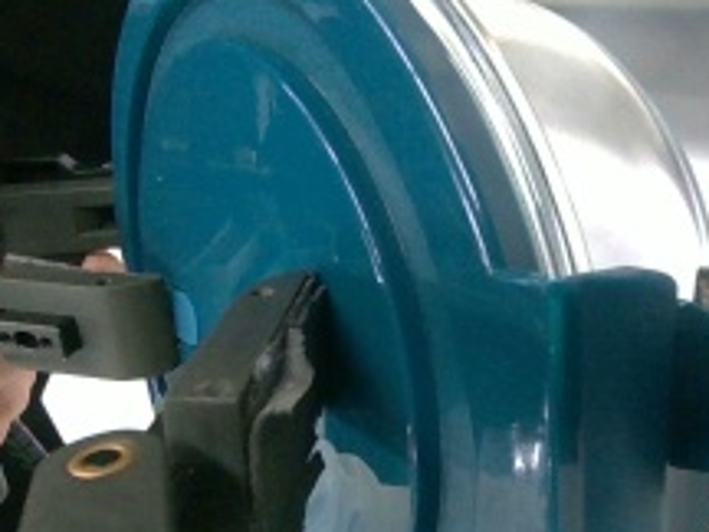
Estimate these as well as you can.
**How much distance separates the camera from pixel 510,261? Reply in plain English.**
Looks like 7.6 centimeters.

**Determine whether pixel 572,267 is positioned at a distance of less than 19 centimeters from the camera.**
Yes

**Pixel 382,316 or pixel 162,73, farther from camera? Reply in plain English.**
That would be pixel 162,73.

**camera to pixel 677,346 distance pls
Reply in plain English.**
The depth is 8.3 centimeters.

**Pixel 96,477 — depth? Reply in plain English.**
About 6.9 centimeters.

**What's the distance from my viewpoint to pixel 136,185? Reply in plain English.**
Somewhere near 19.7 centimeters.

**What is the distance between pixel 162,73 and pixel 382,316, measured point to point? Reply in plain English.**
It's about 10.5 centimeters.

